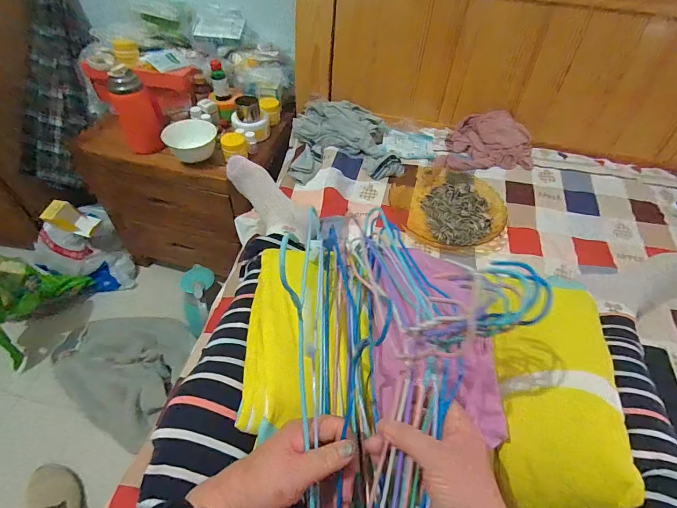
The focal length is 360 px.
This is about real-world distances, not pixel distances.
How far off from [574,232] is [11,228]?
2079mm

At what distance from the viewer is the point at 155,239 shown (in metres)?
1.26

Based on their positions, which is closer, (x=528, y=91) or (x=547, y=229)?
(x=547, y=229)

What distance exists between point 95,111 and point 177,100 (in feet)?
1.05

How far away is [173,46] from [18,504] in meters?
1.19

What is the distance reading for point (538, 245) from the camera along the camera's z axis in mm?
807

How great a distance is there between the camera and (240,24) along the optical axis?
102.3 cm

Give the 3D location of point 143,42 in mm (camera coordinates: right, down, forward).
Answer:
(-527, -570, 978)

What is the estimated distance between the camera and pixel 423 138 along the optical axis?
100.2 cm

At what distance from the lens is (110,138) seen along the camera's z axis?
3.093 ft

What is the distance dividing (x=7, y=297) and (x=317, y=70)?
1.02 meters

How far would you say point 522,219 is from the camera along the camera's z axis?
2.844ft

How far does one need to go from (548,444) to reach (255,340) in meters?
0.36

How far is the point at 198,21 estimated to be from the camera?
3.312 ft

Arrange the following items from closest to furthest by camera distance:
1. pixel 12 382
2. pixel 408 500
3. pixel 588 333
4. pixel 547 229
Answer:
pixel 408 500, pixel 588 333, pixel 547 229, pixel 12 382

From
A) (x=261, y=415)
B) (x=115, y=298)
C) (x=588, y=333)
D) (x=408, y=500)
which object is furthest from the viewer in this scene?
(x=115, y=298)

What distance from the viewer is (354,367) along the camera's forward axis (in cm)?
44.4

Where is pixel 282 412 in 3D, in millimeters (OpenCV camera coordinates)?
(-60, 167, 383)

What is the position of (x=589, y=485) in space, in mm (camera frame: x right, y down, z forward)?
(265, 245, 383)

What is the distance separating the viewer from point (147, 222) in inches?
48.30

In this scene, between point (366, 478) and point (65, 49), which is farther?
point (65, 49)

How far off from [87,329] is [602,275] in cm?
135.4
